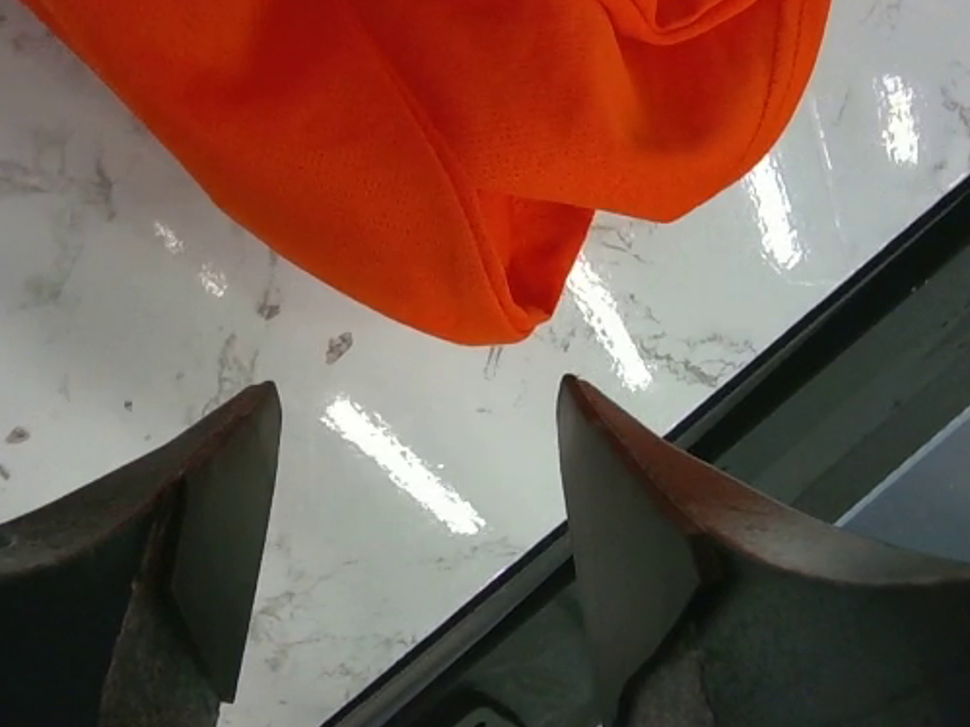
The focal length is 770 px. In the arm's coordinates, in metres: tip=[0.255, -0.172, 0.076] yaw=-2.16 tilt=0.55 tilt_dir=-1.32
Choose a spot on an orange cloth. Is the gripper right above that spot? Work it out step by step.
Orange cloth: pixel (418, 49)
Going straight down, the gripper lands at: (319, 265)
Gap right in the image ≈ 0.018 m
Gap up in the image ≈ 0.059 m
Image right, in the arm's axes = (cos(yaw), sin(yaw)) = (cos(-2.16), sin(-2.16)) = (-0.556, -0.831)
Image up, in the arm's axes = (-sin(yaw), cos(yaw)) = (0.831, -0.556)
Move = gap right * image right + gap up * image up = 0.018 * (-0.556, -0.831) + 0.059 * (0.831, -0.556) = (0.039, -0.048) m
Goal = tip + move = (0.255, -0.172) + (0.039, -0.048) = (0.294, -0.220) m
Distance to move = sqrt(0.039^2 + (-0.048)^2) = 0.062 m
Lined up (within 0.02 m)? 0.062 >= 0.02, so no
